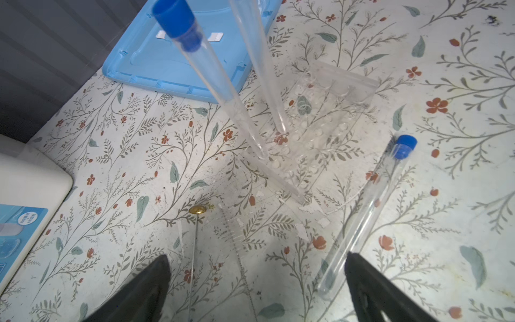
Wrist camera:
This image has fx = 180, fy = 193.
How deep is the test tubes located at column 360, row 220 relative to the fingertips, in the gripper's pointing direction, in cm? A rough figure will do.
7
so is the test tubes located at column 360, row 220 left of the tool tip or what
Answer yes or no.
no
